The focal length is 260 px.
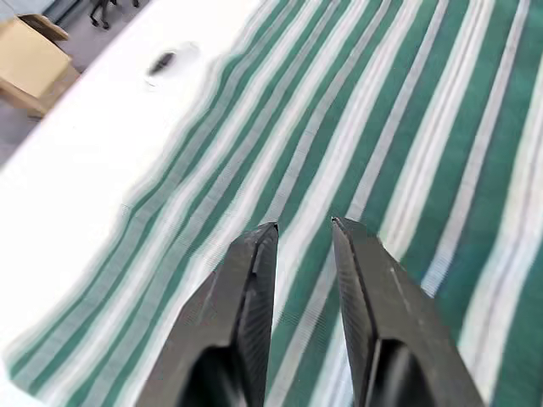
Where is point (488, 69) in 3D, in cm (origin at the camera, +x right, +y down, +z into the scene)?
(12.1, -8.7, 14.9)

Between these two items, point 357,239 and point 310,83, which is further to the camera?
point 310,83

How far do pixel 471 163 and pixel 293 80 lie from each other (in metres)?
0.14

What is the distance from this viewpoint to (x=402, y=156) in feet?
0.48

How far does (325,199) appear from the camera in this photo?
0.15 metres

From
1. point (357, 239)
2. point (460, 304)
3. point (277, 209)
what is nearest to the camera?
point (357, 239)

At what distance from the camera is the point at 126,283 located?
0.18 meters

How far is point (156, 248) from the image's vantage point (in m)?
0.18

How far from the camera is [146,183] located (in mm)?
206

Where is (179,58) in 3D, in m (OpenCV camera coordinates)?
(-0.106, -0.167, 0.268)

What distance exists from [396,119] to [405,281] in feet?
0.42

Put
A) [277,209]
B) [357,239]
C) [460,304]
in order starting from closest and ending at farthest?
1. [357,239]
2. [460,304]
3. [277,209]

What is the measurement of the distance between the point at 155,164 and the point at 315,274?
15.8cm

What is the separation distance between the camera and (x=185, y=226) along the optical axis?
18.0 cm

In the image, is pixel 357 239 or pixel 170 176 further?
pixel 170 176

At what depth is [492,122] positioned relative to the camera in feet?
0.45

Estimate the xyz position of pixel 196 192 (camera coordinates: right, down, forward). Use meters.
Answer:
(-0.062, -0.019, 0.189)

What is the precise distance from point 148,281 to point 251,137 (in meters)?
0.12

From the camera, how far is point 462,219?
121mm

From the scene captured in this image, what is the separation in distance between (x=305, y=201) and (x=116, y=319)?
146mm

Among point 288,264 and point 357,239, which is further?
point 288,264

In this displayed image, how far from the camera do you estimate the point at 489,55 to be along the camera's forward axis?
0.15 m

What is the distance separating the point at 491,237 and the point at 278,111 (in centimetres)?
15.4
